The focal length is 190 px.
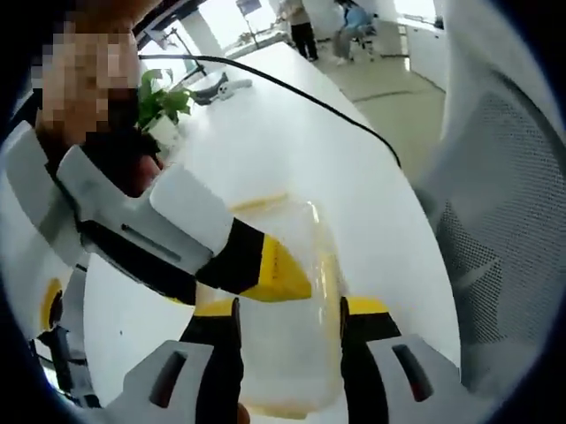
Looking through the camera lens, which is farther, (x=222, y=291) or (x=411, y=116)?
(x=411, y=116)

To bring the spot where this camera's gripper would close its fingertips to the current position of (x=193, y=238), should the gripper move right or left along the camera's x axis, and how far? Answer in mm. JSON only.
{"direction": "left", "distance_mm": 26}

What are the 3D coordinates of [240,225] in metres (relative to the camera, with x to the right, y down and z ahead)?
(-0.019, 0.005, 0.072)

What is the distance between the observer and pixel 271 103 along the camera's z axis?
41.6 centimetres

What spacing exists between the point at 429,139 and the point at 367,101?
741mm

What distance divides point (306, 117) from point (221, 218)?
34.0 cm

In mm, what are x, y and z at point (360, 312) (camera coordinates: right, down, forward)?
(35, 48, 76)

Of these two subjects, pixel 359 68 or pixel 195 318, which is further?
pixel 359 68

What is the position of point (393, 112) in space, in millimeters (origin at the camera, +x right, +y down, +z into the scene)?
(945, -899, 1316)

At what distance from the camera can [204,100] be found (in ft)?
1.98

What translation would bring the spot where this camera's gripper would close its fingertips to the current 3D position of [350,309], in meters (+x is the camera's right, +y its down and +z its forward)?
(0.034, -0.003, -0.044)

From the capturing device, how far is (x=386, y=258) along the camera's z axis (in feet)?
0.56

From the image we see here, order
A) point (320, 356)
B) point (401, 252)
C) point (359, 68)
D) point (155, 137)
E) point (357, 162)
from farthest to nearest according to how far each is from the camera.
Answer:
1. point (359, 68)
2. point (155, 137)
3. point (357, 162)
4. point (401, 252)
5. point (320, 356)

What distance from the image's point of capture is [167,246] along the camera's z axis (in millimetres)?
49

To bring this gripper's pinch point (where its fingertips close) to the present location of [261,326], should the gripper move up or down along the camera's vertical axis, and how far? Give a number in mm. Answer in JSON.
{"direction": "down", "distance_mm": 74}

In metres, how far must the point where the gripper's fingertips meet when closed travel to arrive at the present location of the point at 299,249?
0.09

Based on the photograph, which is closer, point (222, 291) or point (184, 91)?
point (222, 291)

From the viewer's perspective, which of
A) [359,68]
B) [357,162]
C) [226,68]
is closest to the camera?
[357,162]

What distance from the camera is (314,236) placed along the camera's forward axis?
0.21 meters

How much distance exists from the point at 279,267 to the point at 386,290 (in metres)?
0.14

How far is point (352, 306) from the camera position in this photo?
82 mm

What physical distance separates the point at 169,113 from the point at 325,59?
10.759ft

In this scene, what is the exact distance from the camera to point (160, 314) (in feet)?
0.74

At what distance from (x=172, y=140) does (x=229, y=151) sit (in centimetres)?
27.5

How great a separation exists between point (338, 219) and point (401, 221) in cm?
7.4

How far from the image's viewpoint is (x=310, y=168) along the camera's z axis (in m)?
0.26

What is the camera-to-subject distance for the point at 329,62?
2314mm
